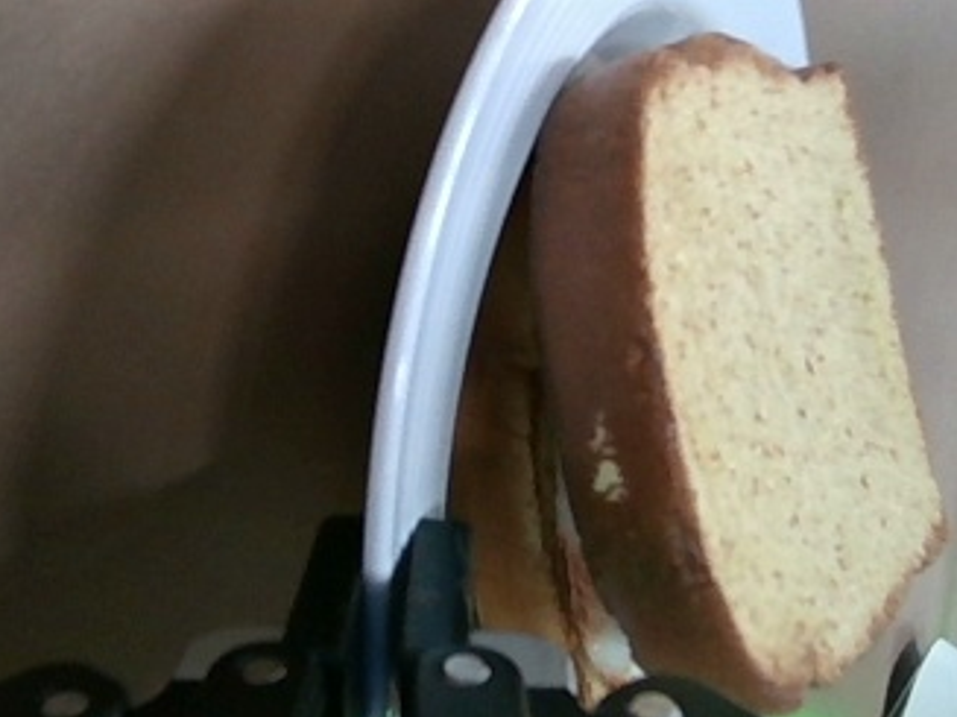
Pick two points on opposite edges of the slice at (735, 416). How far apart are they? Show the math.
Actual size ~ 9.7 cm
Edges: (652, 54), (800, 699)
Apparent size = sqrt((800 - 652)**2 + (699 - 54)**2) = 662 px
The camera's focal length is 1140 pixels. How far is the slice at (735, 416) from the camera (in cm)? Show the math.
Distance from the camera = focal length * actual size / apparent size = 1140 * 9.7 / 662 = 16.7 cm
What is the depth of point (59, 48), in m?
0.149
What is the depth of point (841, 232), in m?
0.213
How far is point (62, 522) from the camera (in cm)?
16.0
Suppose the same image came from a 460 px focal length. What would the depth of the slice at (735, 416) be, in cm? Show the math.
Distance from the camera = focal length * actual size / apparent size = 460 * 9.7 / 662 = 6.7 cm
